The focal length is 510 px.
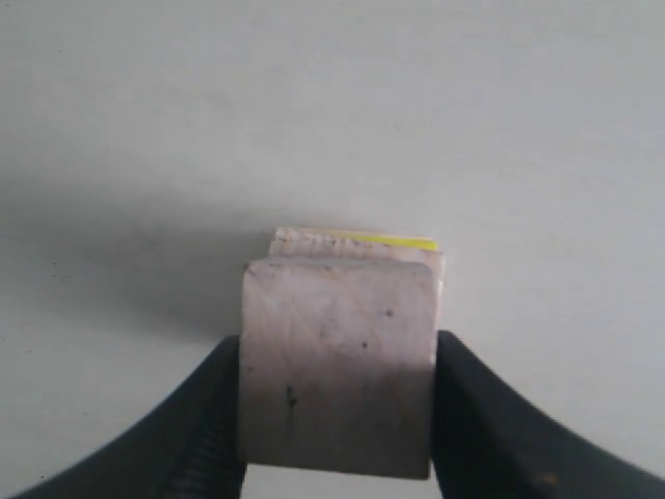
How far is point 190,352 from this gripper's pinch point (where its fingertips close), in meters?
0.24

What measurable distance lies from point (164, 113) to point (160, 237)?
8.4 cm

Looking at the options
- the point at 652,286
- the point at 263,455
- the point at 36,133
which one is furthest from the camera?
the point at 36,133

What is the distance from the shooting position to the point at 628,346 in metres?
0.32

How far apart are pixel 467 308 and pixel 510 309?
0.03 metres

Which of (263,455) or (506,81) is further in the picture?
(506,81)

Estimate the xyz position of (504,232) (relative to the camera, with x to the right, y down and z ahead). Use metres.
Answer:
(0.112, 0.002, 0.331)

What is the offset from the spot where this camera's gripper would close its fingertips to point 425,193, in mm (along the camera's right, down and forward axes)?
(61, -57, 215)

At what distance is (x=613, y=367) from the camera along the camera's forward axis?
1.056ft

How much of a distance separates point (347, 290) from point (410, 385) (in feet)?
0.07

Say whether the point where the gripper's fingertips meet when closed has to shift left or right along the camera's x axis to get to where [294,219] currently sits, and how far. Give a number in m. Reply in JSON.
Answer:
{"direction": "left", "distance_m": 0.026}

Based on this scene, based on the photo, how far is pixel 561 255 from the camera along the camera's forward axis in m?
0.33

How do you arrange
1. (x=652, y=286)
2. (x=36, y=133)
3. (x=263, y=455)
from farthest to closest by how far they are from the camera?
(x=36, y=133), (x=652, y=286), (x=263, y=455)

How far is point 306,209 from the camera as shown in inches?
13.38

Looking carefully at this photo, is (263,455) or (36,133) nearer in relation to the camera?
(263,455)

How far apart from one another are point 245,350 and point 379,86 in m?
0.27

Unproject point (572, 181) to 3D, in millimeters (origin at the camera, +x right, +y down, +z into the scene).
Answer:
(154, -31, 330)

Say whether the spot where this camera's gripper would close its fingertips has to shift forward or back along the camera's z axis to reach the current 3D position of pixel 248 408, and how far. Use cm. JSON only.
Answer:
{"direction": "back", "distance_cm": 1.9}

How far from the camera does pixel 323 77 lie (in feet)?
1.13

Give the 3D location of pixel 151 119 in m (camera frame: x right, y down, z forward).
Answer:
(-0.122, -0.075, 0.350)

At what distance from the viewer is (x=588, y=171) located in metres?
0.33

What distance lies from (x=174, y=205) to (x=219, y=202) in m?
0.03

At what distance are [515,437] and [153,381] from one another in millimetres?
310

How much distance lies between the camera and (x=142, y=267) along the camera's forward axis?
34.4cm

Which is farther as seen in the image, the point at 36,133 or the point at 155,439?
the point at 36,133

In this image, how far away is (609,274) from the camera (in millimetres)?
325

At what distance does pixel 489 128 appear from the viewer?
1.101ft
